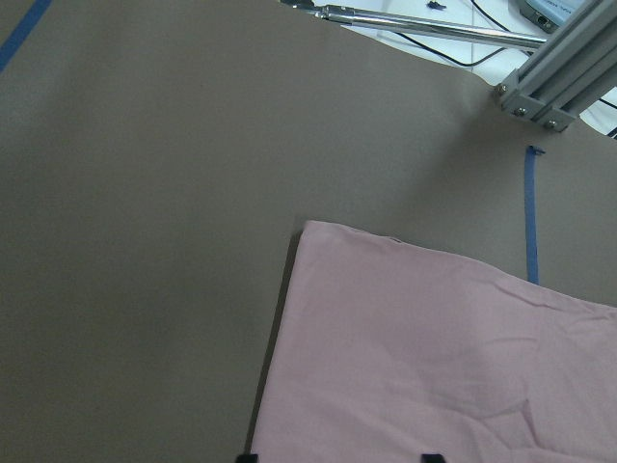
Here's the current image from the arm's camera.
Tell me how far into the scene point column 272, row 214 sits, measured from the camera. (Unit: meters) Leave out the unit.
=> 0.297
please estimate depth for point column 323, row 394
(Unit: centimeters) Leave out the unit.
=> 25.9
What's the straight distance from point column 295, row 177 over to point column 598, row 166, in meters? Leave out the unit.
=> 0.301
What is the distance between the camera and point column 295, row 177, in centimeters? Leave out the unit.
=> 31.3
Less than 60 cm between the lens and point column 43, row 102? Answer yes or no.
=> Yes
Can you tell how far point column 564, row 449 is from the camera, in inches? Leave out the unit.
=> 11.4
